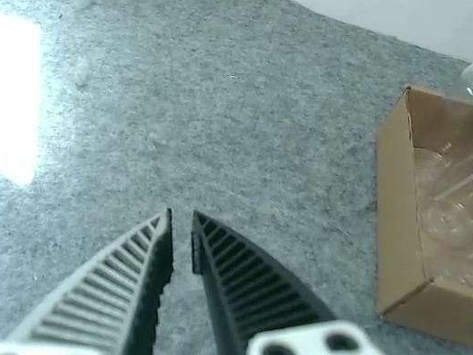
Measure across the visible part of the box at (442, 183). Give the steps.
True size ≈ 17.4 cm
Opposite edges: (442, 96), (442, 338)
Size in pixels = 338 - 96 = 242 px
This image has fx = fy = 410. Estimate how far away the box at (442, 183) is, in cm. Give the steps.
Depth = focal length · true size / size in pixels = 410 · 17.4 / 242 = 29.5 cm
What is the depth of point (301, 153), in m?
0.350
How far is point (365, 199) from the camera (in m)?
0.325
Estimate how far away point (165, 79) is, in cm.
39.7
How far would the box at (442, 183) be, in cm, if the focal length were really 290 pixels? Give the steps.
Depth = focal length · true size / size in pixels = 290 · 17.4 / 242 = 20.9 cm
